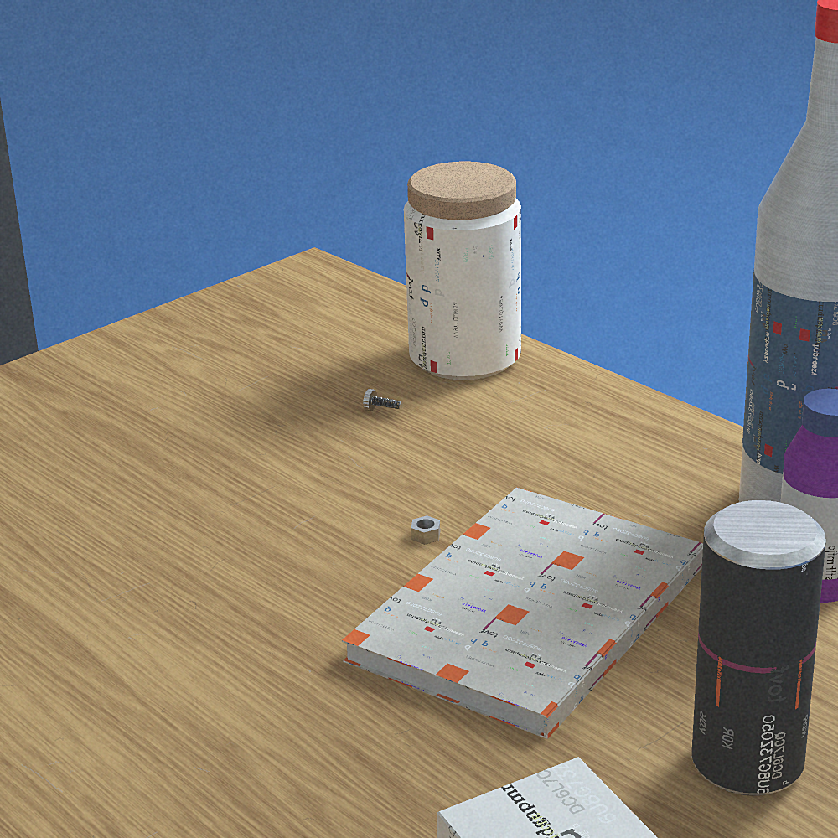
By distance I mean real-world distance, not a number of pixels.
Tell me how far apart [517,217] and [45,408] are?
341mm

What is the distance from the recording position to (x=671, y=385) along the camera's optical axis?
8.833 ft

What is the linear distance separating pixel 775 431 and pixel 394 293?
0.416 m

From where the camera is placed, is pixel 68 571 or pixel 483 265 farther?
pixel 483 265

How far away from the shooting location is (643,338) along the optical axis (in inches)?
111.64

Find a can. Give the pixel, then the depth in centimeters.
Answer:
[757, 645], 77.3 centimeters

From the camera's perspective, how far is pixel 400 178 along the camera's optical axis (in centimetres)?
350.3

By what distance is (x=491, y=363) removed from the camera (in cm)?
118.9

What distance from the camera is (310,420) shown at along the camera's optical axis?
1.153m

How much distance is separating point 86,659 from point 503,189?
16.54 inches

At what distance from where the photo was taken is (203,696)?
897 millimetres

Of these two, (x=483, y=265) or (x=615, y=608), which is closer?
(x=615, y=608)

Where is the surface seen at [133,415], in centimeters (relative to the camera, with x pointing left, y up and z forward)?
(19.0, 0.3, 116.7)

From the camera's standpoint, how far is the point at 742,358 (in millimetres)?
2765

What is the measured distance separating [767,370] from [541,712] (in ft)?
0.814

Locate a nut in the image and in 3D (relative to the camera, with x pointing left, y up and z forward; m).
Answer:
[426, 530], at (-0.004, -0.064, 1.015)

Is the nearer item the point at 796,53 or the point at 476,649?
the point at 476,649

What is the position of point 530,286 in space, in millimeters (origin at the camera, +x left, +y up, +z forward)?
(-192, 230, 3030)

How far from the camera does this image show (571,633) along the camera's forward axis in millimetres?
911
